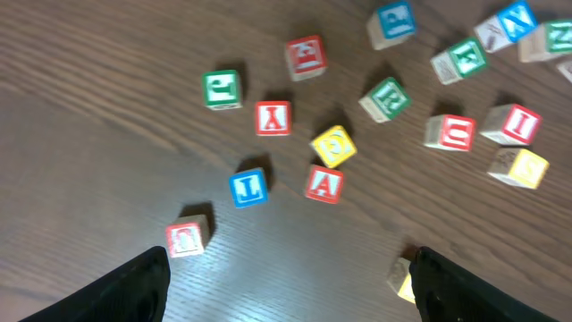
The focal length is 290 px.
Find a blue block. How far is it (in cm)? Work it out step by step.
Location: (248, 190)
Edges: (231, 192), (266, 184)
Apparent size = sqrt((266 - 231)^2 + (192 - 184)^2) = 36 px
True size ≈ 3.2 cm
Distance from the camera = focal length * true size / apparent size = 290 * 3.2 / 36 = 25.8 cm
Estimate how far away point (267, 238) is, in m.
0.299
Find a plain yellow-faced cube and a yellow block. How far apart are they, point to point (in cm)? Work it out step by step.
Plain yellow-faced cube: pixel (332, 144), depth ≈ 26.6 cm
Yellow block: pixel (529, 168), depth ≈ 27.4 cm
Difference across the image ≈ 19.1 cm
Depth difference = 27.4 - 26.6 = 0.8 cm
Distance = sqrt(difference across the image^2 + depth difference^2) = sqrt(19.1^2 + 0.8^2) = 19.1 cm
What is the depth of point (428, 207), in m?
0.304
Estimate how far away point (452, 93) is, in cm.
29.8
